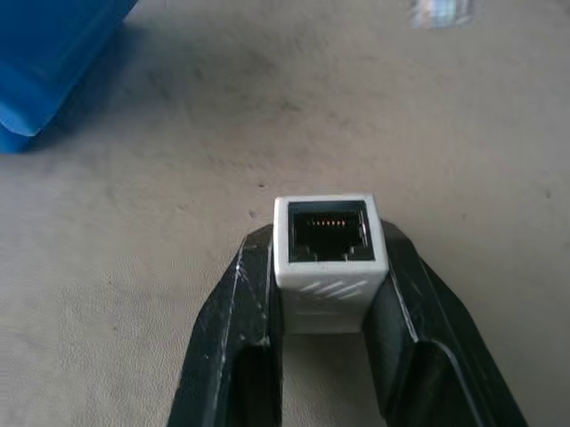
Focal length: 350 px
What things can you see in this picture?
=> Gripper fingers, a white coupler, a blue object, a blurry shiny item
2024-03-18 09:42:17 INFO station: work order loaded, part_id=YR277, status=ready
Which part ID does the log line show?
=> The log line shows part ID YR277.
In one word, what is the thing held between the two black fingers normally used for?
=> Networking
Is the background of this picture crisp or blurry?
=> The background looks soft and somewhat blurry.
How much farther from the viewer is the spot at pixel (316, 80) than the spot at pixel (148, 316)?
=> 5.9cm
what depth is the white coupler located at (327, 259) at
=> 7.0cm
